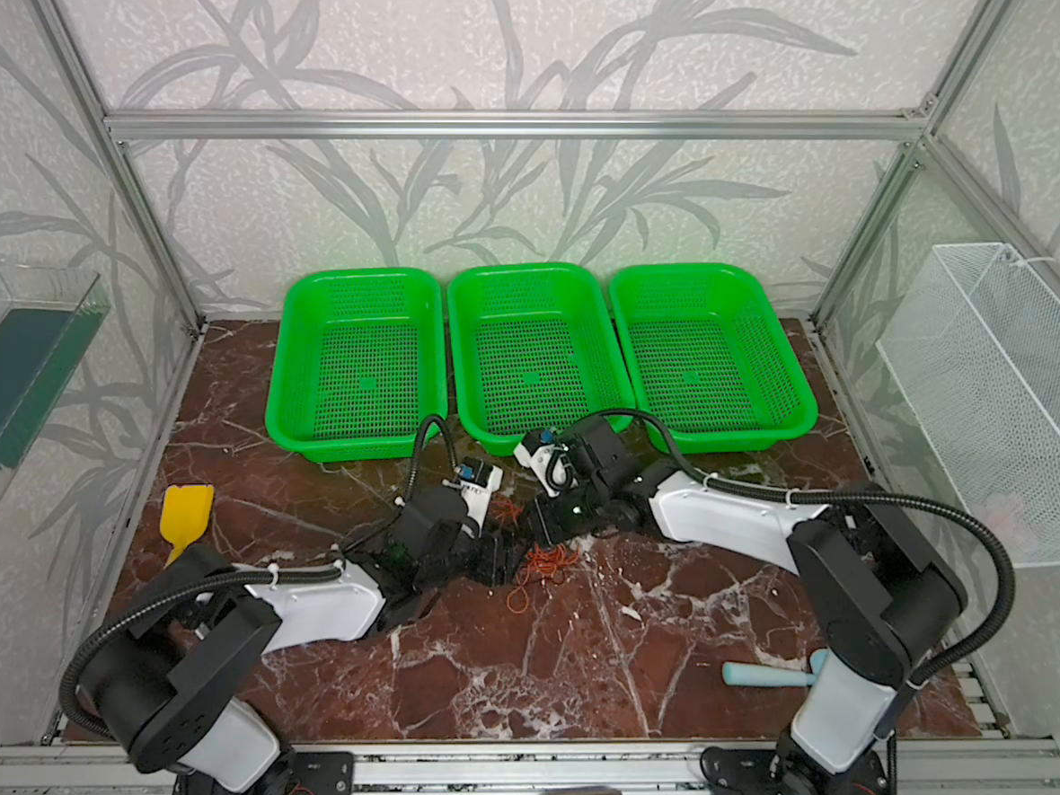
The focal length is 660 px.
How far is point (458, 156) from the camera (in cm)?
103.0
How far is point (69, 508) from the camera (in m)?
0.923
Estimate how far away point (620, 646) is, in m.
0.857
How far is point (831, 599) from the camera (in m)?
0.495
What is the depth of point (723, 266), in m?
1.193
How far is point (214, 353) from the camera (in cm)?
119.1
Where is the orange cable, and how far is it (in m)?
(571, 577), 0.920 m
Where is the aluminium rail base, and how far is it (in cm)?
(946, 790), 76.8 cm
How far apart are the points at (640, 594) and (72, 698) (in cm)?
68.3
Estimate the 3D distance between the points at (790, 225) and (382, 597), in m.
0.936
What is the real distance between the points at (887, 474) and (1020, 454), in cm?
28.3
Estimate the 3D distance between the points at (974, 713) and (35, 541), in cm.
120.0
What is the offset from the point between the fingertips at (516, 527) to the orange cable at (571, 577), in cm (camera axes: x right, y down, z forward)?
7.7, 7.0, 0.6
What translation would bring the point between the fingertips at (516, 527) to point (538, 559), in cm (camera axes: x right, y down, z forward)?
2.9, 4.0, -1.2
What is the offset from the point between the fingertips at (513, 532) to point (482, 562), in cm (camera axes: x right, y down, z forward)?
-4.2, 1.4, -9.5
